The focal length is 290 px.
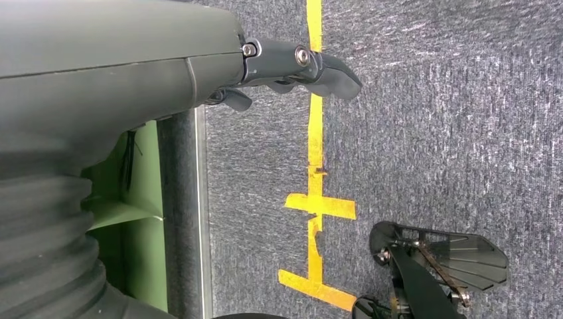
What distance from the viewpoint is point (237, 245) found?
1.04m

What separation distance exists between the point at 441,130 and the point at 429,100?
0.07 meters

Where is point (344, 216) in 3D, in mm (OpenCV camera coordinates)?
(157, 137, 726)

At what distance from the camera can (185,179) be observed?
1.22m

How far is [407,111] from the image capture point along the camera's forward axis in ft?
1.99

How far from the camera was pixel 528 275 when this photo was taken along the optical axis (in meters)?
0.49

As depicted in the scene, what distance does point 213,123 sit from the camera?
108.9cm

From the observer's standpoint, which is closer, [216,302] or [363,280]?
[363,280]

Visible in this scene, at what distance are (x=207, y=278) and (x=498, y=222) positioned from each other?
102.7 cm

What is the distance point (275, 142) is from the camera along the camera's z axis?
0.87m

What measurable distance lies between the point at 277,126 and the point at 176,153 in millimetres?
597

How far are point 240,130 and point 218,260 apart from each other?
0.52 meters

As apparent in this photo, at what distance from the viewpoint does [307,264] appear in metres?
0.82

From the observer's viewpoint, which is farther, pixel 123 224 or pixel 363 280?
pixel 123 224

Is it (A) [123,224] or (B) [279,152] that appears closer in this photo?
(B) [279,152]

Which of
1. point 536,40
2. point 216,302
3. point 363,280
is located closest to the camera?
point 536,40

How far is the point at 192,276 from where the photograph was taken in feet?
3.99

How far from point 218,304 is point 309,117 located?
850 mm

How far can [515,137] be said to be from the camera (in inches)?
19.32

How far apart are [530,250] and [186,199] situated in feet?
3.65

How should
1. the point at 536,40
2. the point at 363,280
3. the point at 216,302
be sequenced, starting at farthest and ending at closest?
1. the point at 216,302
2. the point at 363,280
3. the point at 536,40

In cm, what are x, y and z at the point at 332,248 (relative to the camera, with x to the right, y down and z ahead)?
(13.3, 23.0, 75.9)

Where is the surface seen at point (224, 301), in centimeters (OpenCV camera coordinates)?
(-22.7, 54.9, 112.6)
